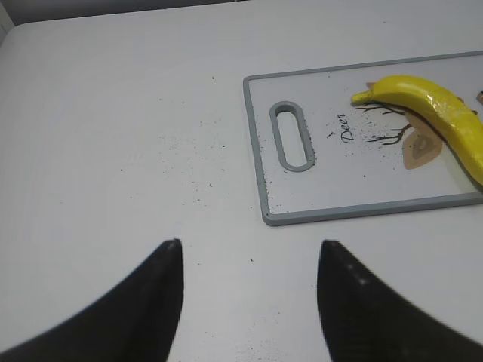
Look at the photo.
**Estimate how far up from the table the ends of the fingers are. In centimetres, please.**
21 centimeters

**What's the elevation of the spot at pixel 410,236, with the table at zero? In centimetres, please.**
0 centimeters

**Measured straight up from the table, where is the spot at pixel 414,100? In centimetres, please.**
3 centimeters

